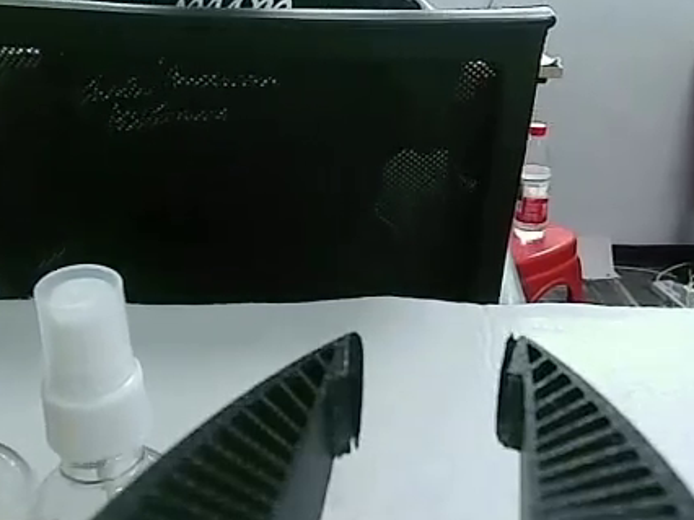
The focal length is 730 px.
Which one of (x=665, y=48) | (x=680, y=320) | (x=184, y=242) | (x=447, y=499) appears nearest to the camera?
(x=447, y=499)

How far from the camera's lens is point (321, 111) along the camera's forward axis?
0.558 metres

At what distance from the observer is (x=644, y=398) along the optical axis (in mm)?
390

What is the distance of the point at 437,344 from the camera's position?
43.9 centimetres

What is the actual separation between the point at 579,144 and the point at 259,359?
6.114ft

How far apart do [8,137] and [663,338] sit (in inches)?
20.20

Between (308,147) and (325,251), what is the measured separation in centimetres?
10.0

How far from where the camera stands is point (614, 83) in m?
2.021

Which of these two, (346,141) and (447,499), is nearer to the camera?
(447,499)

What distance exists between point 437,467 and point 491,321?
0.142 meters

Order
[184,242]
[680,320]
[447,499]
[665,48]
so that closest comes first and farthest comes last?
[447,499] < [680,320] < [184,242] < [665,48]

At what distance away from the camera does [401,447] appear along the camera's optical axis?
356 mm

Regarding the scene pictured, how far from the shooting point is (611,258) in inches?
83.60

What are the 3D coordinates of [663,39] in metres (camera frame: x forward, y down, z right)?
(1.971, -0.611, 0.879)

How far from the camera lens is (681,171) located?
210.4cm

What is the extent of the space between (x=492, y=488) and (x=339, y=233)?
1.082ft

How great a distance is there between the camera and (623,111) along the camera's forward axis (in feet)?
6.723

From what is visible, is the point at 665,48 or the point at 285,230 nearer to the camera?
the point at 285,230

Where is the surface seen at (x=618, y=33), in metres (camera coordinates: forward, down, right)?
(1.973, -0.628, 0.750)

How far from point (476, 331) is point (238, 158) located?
247 millimetres

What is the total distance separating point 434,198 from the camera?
0.613 meters

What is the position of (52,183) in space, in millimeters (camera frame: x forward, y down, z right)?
(618, -62, -236)
